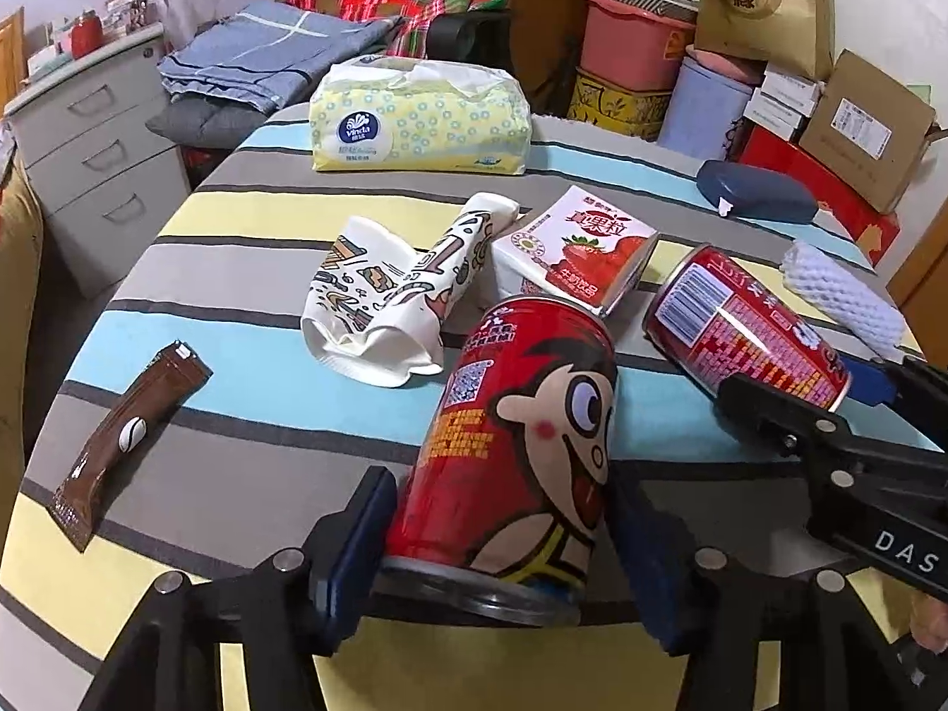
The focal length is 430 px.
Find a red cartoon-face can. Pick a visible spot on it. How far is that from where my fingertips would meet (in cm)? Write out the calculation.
Where the fingertips would meet: pixel (501, 472), depth ~ 13.1 cm
Red cartoon-face can: pixel (514, 452), depth ~ 9.3 cm
Ahead = object depth - fingertip depth = 9.3 - 13.1 = -3.8 cm
Right of the fingertips ~ 0.3 cm
Down from the fingertips ~ -1.4 cm
Distance = sqrt(ahead**2 + right**2 + down**2) = sqrt((-3.8)**2 + 0.3**2 + (-1.4)**2) = 4.1 cm
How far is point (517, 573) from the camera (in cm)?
7.8
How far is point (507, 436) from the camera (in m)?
0.095
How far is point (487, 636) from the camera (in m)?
0.106
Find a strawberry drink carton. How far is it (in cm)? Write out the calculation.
Pixel: (578, 255)
Edges: (507, 230), (623, 294)
Size in the image = sqrt((623 - 507)**2 + (294 - 230)**2) = 132 px
Physical size ~ 5.1 cm
Depth = focal length * physical size / size in the image = 430 * 5.1 / 132 = 16.6 cm
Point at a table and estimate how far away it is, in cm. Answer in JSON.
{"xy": [246, 361], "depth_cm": 14.7}
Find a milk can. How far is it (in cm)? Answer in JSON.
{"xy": [747, 339], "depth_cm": 13.8}
